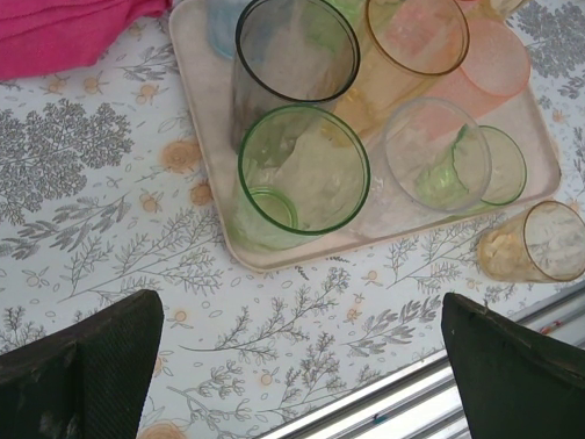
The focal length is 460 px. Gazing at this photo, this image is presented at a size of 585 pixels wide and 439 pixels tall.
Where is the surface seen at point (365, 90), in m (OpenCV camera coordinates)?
(0.055, -0.098, 0.352)

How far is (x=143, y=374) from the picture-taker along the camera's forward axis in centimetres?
12.9

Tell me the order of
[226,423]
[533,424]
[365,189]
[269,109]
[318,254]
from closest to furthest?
[533,424] < [365,189] < [269,109] < [226,423] < [318,254]

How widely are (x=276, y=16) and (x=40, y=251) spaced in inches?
9.97

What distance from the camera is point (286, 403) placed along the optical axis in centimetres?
37.6

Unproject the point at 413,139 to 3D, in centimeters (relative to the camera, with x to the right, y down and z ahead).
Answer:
(8.5, -5.6, 32.1)

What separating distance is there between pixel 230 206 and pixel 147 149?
87 millimetres

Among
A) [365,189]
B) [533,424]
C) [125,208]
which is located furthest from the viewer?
[125,208]

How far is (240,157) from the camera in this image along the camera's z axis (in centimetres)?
26.8

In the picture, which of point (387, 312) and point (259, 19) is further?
point (387, 312)

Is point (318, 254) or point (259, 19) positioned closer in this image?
point (259, 19)

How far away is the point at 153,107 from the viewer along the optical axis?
16.26 inches

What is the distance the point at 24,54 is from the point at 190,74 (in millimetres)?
135

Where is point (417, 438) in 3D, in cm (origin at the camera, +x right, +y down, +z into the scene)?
(11.3, 19.8, 39.7)

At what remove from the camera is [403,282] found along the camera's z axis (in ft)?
1.42

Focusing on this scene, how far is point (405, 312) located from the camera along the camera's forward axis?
424 millimetres

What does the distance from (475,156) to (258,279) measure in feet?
0.66

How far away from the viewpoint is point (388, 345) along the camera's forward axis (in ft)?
1.35

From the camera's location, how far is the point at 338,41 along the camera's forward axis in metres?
0.32

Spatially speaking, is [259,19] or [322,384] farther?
[322,384]

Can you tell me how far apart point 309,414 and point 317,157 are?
0.709ft

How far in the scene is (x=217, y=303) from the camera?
38.3 centimetres

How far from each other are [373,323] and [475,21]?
280 millimetres
